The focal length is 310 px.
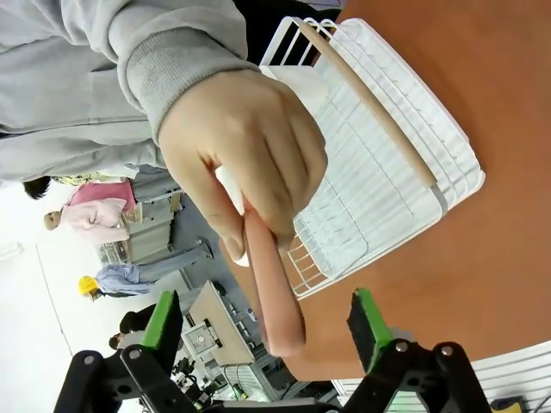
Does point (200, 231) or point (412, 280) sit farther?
point (200, 231)

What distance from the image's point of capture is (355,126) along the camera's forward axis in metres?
0.504

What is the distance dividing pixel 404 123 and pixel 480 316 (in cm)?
32.5

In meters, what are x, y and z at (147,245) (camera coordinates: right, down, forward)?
(-2.058, 0.522, 4.687)

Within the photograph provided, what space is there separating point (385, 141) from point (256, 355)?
170.0 centimetres

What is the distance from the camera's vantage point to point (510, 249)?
338 millimetres

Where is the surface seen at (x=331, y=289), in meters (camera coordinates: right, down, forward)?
(0.133, 0.183, 0.724)

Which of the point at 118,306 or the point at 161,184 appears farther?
the point at 118,306

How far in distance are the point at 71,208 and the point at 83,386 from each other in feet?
8.797

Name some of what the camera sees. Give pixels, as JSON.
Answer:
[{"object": "handle", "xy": [275, 293]}]

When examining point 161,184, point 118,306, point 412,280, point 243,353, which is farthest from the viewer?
point 118,306

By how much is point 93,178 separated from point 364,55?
2.363m

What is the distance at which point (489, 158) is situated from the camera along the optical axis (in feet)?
1.082

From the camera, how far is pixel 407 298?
1.743ft

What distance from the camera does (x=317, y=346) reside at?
850mm

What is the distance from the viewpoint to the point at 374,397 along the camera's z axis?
7.5 centimetres

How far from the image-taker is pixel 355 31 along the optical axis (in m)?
0.403

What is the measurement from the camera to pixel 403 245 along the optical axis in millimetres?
505
